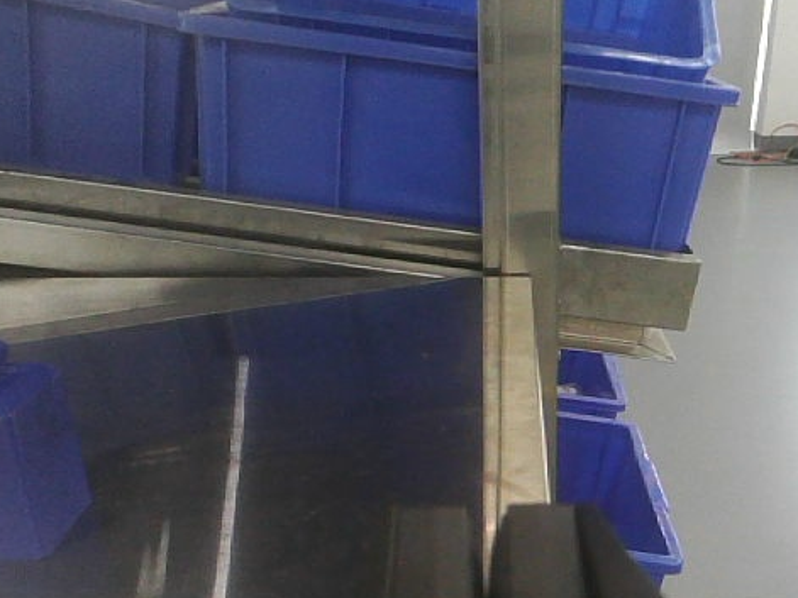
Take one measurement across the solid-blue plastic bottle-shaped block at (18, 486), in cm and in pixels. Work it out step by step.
Physical size ≈ 8.0 cm
Edge pixels: (18, 365), (18, 558)
Size in pixels = 558 − 365 = 193 px
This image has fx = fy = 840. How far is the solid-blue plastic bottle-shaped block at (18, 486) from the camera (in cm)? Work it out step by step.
Distance = focal length × physical size ÷ size in pixels = 840 × 8.0 ÷ 193 = 34.8 cm
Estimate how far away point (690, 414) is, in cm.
193.1
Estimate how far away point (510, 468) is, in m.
0.413
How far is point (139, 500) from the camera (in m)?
0.391
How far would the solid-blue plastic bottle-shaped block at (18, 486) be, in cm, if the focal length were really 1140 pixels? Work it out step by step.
Distance = focal length × physical size ÷ size in pixels = 1140 × 8.0 ÷ 193 = 47.3 cm
